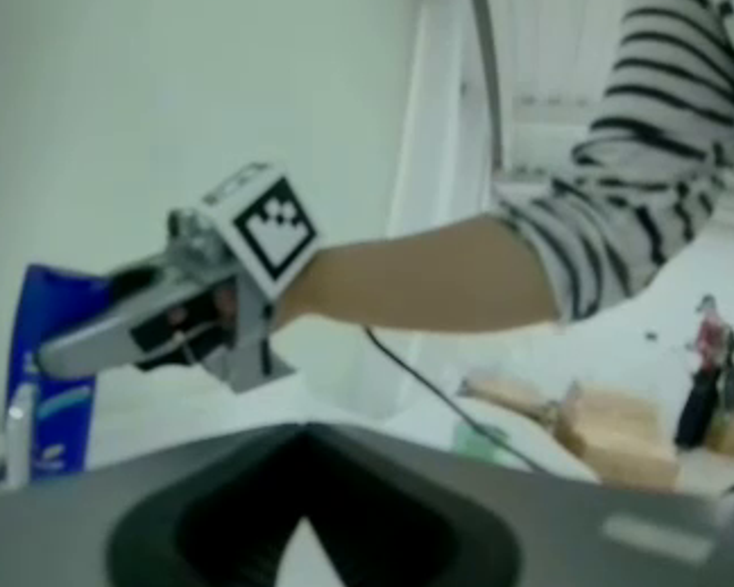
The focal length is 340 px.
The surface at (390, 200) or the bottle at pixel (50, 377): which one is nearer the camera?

The bottle at pixel (50, 377).

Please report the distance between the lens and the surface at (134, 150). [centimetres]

35.1 cm.

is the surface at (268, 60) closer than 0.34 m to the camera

No.

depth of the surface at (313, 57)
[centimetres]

67.6 cm.

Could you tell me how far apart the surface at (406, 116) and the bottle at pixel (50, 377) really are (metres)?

1.468 m.

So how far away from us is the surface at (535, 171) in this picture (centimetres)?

387.0 cm.

